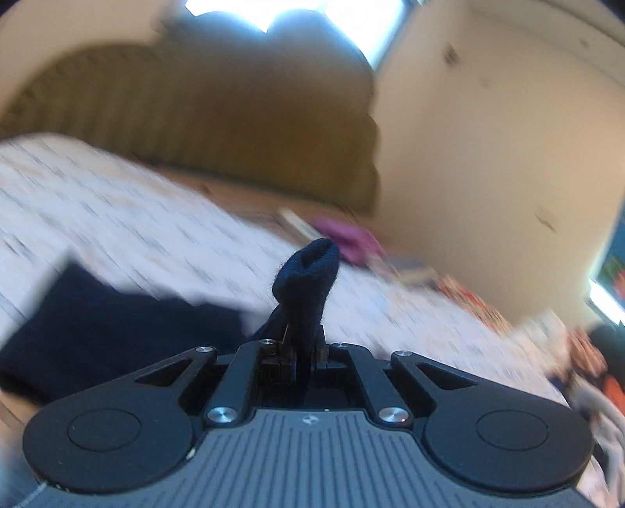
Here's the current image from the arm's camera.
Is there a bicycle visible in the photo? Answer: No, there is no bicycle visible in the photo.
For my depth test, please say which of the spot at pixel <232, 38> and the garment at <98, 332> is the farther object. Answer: the spot at pixel <232, 38>
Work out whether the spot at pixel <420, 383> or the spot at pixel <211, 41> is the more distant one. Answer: the spot at pixel <211, 41>
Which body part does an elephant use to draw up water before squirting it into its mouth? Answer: An elephant uses its trunk to draw up water.
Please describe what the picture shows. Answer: The picture shows a gripper in a bedroom, with dark cloth at its jaws, a bed with a white patterned cover, a rounded headboard, and assorted fabrics in the background.
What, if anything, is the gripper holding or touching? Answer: Dark navy fabric
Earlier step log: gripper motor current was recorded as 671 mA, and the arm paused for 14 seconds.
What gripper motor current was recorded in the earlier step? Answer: 671 mA
